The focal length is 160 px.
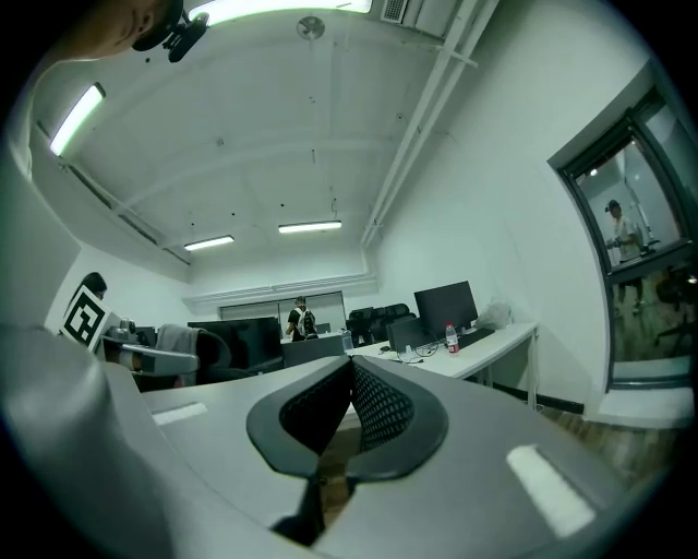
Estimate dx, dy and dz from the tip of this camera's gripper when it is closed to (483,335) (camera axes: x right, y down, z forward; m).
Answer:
(1.013, 0.404, 0.903)

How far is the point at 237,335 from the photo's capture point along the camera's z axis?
3.109ft

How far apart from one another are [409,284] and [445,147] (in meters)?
2.163

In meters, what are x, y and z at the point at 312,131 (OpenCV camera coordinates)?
(-0.525, -1.946, 1.766)

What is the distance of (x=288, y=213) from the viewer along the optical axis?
128.96 inches

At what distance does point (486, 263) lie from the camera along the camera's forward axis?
1314 mm

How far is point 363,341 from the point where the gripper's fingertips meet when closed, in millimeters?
3436

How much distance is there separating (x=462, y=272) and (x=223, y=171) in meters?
3.675

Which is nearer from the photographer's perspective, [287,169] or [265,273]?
[287,169]

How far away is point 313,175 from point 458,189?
7.255 ft

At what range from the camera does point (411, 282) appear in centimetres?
279.8

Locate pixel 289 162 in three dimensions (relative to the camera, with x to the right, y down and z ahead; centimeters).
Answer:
(-95.7, -175.8, 215.9)

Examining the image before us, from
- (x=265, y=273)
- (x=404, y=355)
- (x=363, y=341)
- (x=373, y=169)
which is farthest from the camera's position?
(x=265, y=273)

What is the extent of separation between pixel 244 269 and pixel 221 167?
2712 mm

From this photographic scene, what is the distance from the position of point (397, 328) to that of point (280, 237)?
369.4 cm

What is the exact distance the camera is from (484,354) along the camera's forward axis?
728mm

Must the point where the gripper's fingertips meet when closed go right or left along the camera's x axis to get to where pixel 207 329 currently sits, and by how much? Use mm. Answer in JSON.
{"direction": "left", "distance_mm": 969}

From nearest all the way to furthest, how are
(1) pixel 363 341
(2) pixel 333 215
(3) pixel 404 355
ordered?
(3) pixel 404 355 → (1) pixel 363 341 → (2) pixel 333 215

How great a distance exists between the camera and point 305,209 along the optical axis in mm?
3251

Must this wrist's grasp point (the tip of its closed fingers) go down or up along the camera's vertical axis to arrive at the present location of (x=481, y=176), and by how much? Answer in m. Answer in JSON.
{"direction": "up", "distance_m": 0.987}

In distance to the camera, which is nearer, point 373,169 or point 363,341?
point 373,169

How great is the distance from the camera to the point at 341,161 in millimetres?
2320

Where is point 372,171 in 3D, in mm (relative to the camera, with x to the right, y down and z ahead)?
(372, -1830, 2606)

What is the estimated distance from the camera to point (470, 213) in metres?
1.408

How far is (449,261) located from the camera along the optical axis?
183.7 cm

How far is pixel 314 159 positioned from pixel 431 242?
209.1 centimetres

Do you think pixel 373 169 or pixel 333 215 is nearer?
pixel 373 169
